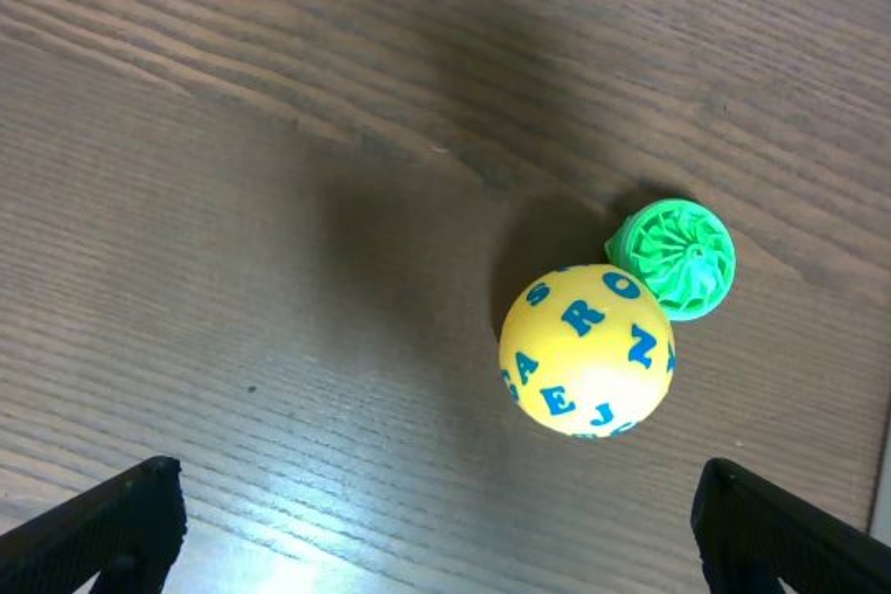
Once the photo is flipped left to right, which side of the frame holds the yellow lettered ball at (588, 350), left or right? left
Going from the top of the image toward the bottom, which do you get to later: the yellow lettered ball at (588, 350) or the green ridged ball at (675, 256)? the yellow lettered ball
In a coordinate system for this image where y increases upward, would the yellow lettered ball at (588, 350) get a lower y value than the green ridged ball at (675, 256)? yes
